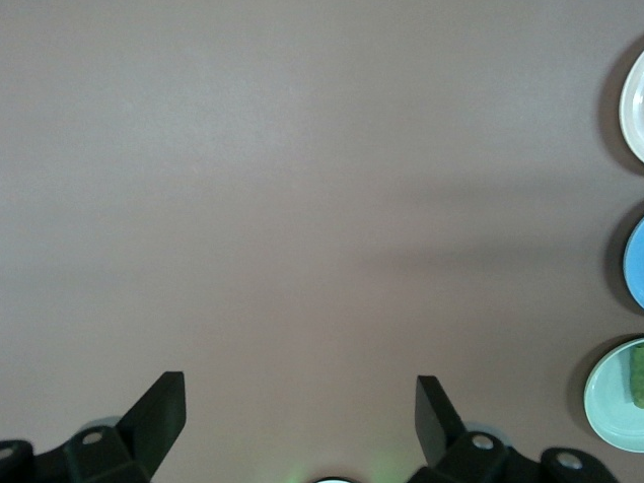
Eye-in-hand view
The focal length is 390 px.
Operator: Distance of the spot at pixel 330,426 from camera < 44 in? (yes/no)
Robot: yes
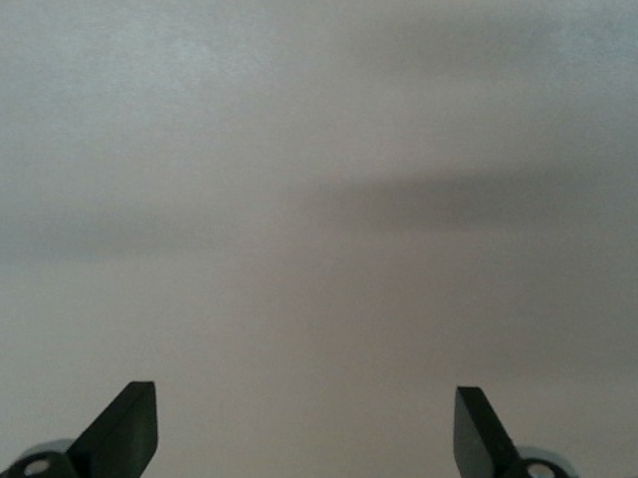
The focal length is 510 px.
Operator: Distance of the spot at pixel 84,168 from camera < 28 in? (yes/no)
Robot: yes
